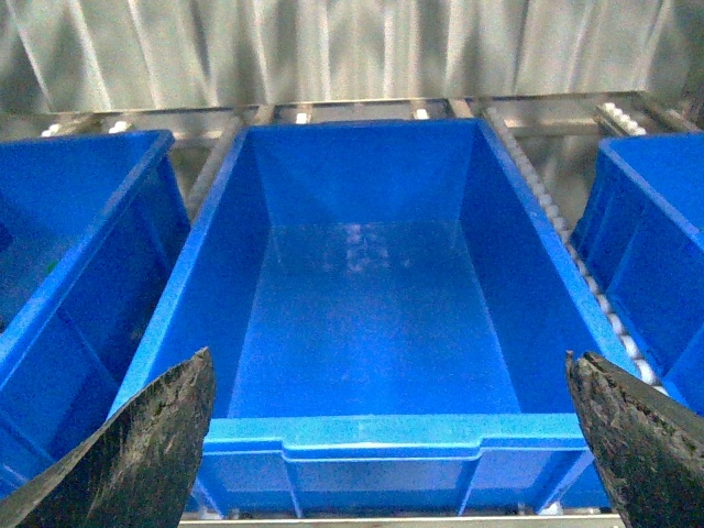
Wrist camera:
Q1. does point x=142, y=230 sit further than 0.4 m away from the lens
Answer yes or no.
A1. yes

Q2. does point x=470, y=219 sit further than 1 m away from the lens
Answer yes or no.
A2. no

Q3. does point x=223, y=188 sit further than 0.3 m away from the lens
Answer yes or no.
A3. yes

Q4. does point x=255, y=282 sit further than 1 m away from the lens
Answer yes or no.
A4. no

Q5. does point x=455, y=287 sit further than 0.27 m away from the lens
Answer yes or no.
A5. yes

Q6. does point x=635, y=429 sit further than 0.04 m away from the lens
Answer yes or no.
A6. yes

